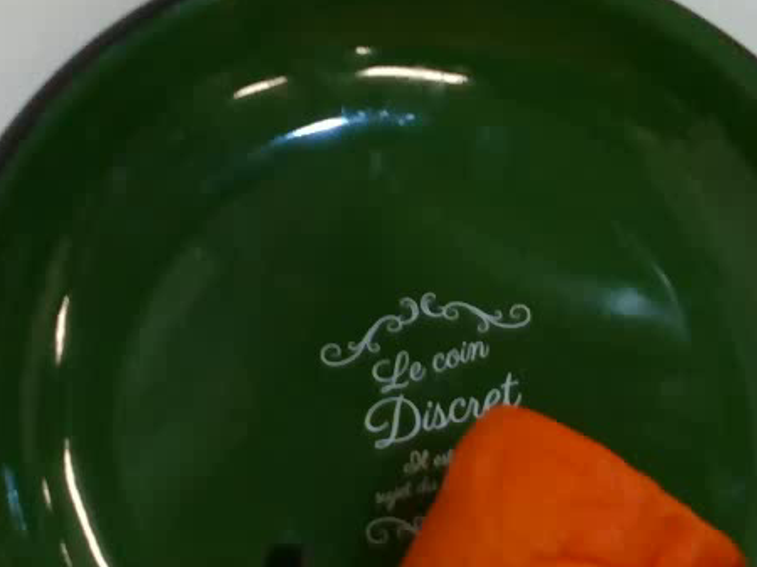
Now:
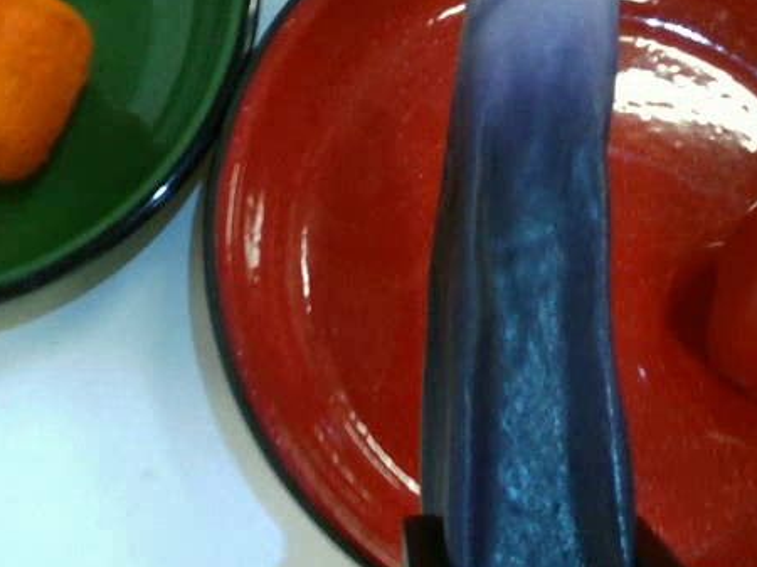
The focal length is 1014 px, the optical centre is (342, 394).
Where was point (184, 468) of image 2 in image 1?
out of view
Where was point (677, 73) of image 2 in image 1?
out of view
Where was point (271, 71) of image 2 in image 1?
out of view
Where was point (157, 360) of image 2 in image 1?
out of view
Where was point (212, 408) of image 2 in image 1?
out of view
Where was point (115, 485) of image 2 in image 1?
out of view
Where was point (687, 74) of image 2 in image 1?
out of view
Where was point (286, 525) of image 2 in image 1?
out of view
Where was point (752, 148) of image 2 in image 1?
out of view
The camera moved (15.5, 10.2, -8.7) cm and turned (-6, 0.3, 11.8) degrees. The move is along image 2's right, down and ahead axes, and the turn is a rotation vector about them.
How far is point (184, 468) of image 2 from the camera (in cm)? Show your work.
Same point in image 1: out of view, so can't triangulate
Depth ≈ 31.2 cm
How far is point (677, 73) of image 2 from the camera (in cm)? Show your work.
Same point in image 1: out of view, so can't triangulate
Depth ≈ 33.8 cm
